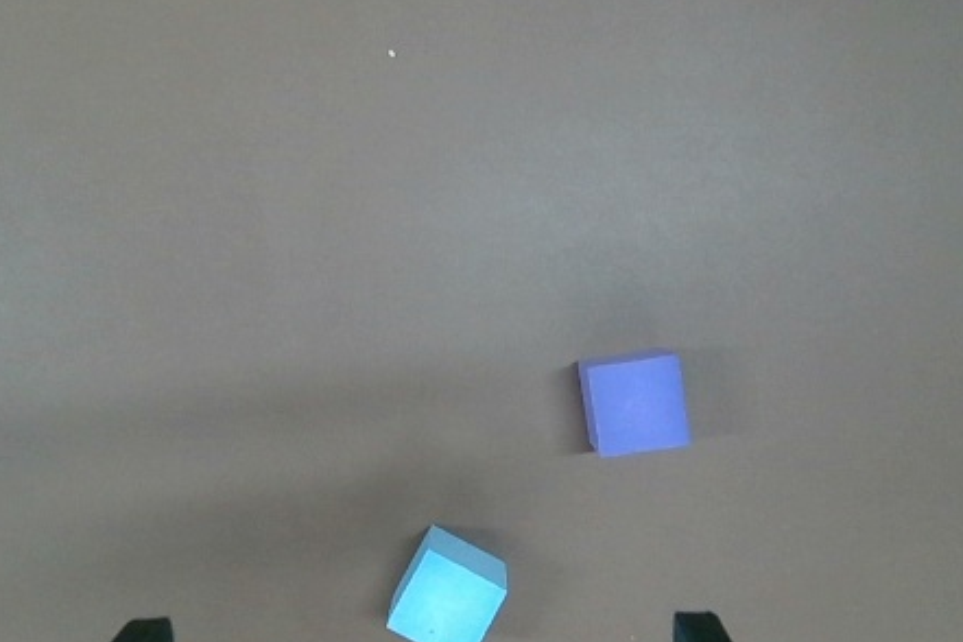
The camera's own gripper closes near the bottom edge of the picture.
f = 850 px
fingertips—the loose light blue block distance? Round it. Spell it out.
forty-one centimetres

